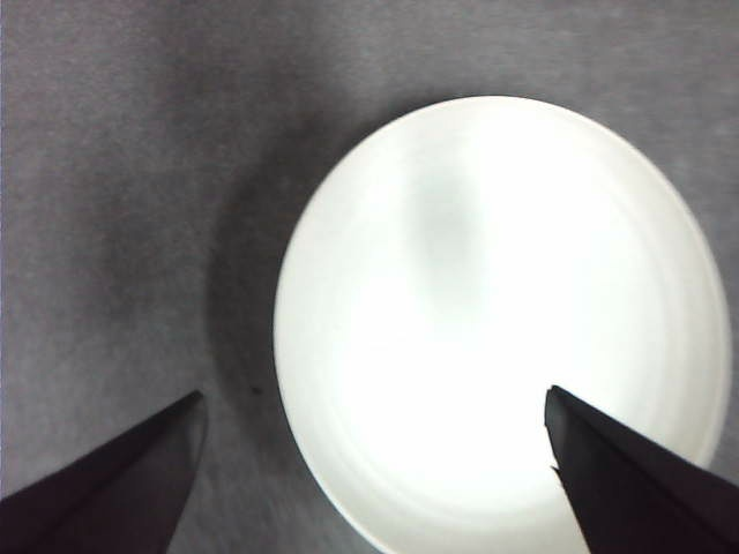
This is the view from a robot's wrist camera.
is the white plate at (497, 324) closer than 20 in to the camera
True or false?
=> true
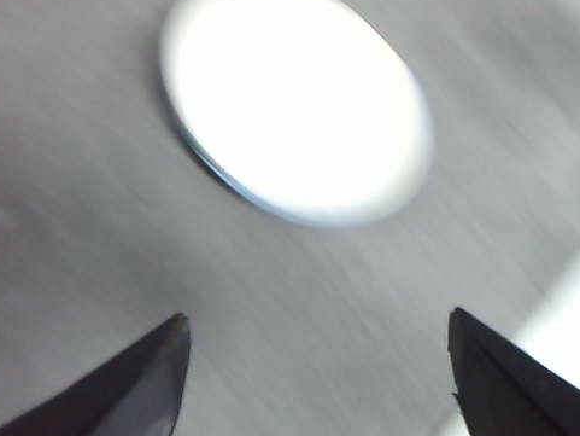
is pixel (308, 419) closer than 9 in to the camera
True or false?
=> false
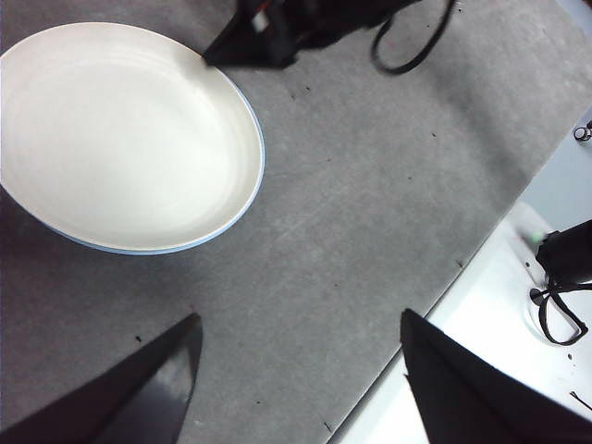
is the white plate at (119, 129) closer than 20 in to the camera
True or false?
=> true
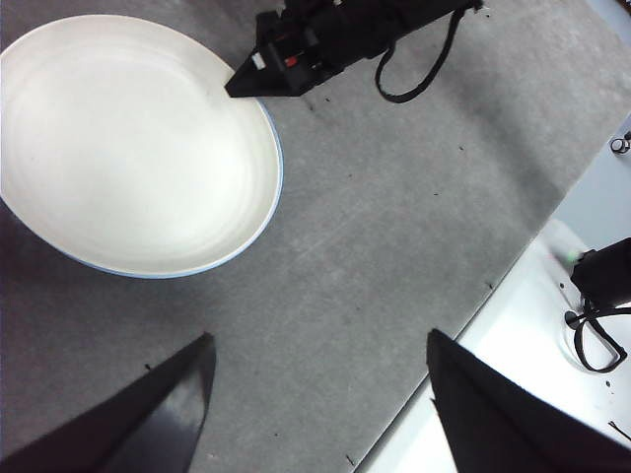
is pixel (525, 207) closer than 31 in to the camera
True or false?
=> true
